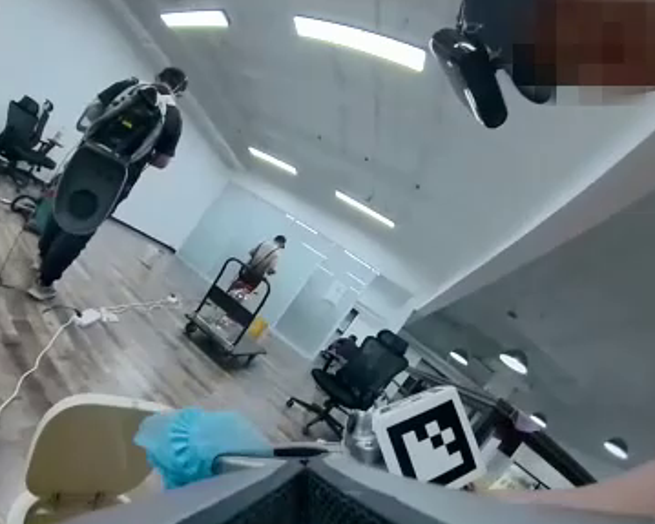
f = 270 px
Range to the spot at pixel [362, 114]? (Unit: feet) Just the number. 13.9
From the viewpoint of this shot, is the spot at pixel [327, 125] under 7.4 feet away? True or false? false
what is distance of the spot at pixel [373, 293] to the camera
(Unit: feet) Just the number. 19.3
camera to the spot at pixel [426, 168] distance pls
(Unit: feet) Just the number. 14.5
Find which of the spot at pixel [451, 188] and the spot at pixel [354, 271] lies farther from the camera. spot at pixel [354, 271]
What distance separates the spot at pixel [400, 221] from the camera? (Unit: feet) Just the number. 20.0
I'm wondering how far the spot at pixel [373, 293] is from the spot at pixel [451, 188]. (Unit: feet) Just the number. 8.5
